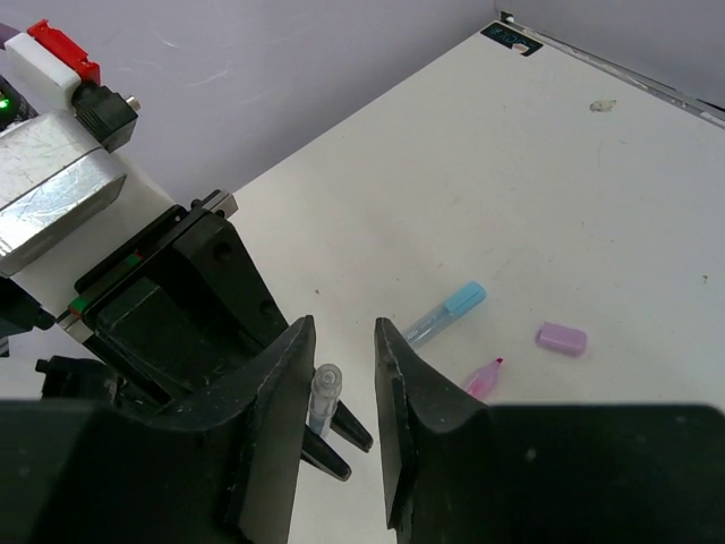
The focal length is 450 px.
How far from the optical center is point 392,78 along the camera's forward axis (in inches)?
29.46

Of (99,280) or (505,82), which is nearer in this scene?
(99,280)

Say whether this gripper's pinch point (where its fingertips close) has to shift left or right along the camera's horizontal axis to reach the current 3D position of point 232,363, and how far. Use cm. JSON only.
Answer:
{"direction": "left", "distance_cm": 4.6}

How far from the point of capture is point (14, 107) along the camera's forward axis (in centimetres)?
17.2

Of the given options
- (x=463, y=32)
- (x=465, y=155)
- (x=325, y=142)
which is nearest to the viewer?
(x=465, y=155)

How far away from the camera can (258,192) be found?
2.222 feet

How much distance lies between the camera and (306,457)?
0.192 meters

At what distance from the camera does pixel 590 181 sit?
1.702ft

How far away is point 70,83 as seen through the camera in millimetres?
123

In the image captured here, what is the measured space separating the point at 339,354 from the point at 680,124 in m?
0.487

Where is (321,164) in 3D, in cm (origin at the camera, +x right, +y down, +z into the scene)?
(-6.3, -17.1, 66.6)

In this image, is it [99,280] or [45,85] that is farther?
[99,280]

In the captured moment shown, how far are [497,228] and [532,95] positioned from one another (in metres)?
0.230

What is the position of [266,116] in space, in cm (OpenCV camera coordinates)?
(-14.9, -25.1, 68.3)

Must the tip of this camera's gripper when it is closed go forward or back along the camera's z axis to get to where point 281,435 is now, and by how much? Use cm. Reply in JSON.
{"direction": "back", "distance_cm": 5.9}

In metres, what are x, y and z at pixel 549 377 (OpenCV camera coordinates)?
(0.179, 0.095, 0.422)

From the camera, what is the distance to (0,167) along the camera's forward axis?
11.1 cm

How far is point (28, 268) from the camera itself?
0.471ft

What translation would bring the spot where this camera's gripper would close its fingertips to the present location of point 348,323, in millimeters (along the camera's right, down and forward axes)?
(-11, 35, 366)

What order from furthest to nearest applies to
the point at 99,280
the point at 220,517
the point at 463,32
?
the point at 463,32 → the point at 99,280 → the point at 220,517

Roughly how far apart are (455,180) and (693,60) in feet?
1.034

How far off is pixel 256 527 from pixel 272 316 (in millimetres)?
119

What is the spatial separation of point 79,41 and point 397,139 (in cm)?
40.9

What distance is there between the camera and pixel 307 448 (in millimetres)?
187

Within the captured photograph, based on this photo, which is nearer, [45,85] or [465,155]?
[45,85]

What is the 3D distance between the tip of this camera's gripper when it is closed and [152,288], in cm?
6.8

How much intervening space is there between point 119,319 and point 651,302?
463mm
